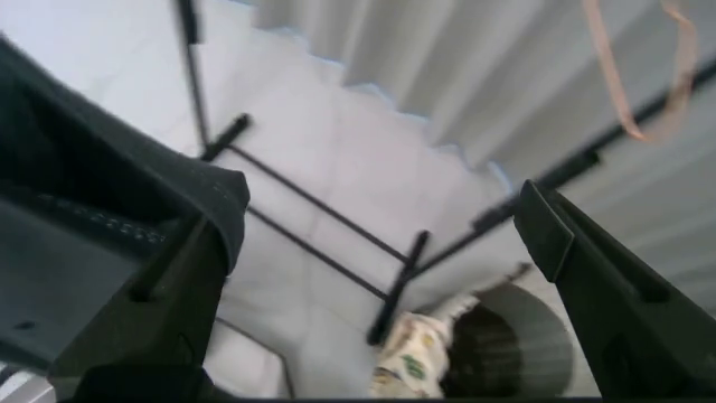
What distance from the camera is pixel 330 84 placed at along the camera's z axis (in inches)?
55.25

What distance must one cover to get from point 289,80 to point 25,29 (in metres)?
0.845

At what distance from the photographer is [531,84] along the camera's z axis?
1.066 meters

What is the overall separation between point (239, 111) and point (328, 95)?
1.100 feet

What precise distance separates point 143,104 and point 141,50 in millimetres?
232

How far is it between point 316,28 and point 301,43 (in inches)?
5.02

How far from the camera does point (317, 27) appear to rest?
4.368ft

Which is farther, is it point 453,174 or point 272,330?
point 453,174

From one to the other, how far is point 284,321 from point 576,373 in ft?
2.388

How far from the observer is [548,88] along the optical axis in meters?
1.030

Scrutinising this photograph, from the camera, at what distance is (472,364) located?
1.067 m

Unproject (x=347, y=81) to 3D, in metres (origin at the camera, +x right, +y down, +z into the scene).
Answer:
(-0.027, -0.465, 1.403)

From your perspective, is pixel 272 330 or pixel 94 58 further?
pixel 94 58

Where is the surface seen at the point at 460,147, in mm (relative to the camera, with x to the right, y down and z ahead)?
(407, -208, 1395)

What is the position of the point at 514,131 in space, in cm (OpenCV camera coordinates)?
(52.0, -22.7, 117.7)

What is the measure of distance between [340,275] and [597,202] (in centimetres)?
92.2

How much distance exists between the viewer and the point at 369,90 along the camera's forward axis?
1435 millimetres

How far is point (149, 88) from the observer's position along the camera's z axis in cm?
119.0

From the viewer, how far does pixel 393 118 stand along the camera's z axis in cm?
140.9

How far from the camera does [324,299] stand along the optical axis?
1056mm
